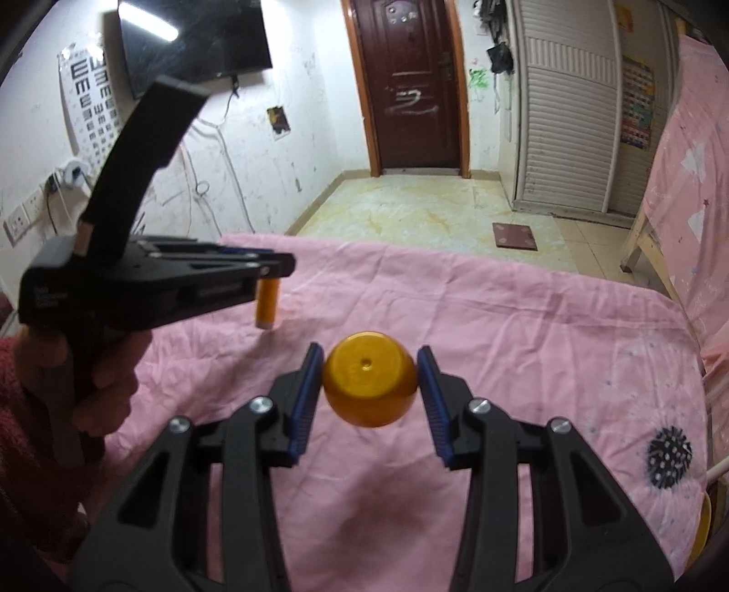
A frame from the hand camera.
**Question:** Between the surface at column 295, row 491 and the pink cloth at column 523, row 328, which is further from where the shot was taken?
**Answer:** The pink cloth at column 523, row 328.

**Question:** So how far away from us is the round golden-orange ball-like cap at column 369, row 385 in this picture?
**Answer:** 104 mm.

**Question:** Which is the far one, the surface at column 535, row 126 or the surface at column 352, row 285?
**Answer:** The surface at column 535, row 126.

